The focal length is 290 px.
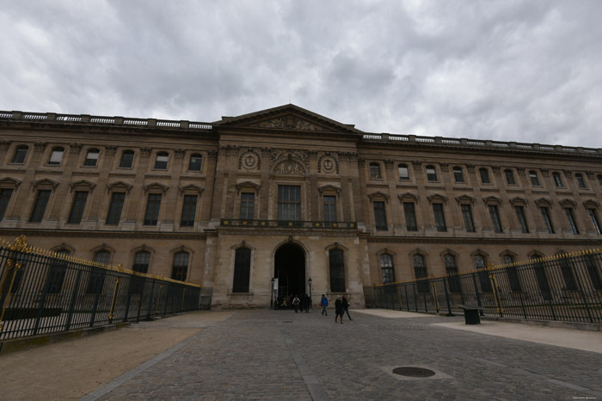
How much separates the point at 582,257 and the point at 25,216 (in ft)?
129

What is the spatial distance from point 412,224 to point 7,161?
42.3 m

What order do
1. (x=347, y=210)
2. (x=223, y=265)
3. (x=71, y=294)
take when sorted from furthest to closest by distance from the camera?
(x=347, y=210) > (x=223, y=265) > (x=71, y=294)

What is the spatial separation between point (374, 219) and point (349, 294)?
9.58 metres

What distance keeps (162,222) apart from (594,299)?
2999 cm

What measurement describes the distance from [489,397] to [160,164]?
33173mm

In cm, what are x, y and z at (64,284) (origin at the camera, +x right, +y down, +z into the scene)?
(-810, 288, 996)

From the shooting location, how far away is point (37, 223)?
89.4ft

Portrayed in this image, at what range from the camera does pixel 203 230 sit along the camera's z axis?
93.2ft

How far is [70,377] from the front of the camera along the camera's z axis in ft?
16.2

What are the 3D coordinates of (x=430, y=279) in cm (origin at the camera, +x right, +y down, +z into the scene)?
(787, 481, 1772)

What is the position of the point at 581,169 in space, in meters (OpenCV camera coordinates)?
(36.32, -4.00, 37.69)

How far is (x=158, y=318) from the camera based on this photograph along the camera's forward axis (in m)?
15.6

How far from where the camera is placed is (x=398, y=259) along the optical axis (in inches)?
1187

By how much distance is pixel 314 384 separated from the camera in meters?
4.53

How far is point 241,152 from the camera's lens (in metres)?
30.7

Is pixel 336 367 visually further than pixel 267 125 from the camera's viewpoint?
No

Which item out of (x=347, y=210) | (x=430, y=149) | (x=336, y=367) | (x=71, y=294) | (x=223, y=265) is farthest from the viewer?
(x=430, y=149)

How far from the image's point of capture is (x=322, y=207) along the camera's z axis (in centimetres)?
2953

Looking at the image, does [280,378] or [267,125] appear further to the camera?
[267,125]

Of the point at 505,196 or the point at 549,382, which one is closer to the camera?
the point at 549,382

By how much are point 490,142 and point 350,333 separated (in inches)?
1425

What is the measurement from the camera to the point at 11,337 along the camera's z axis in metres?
7.00
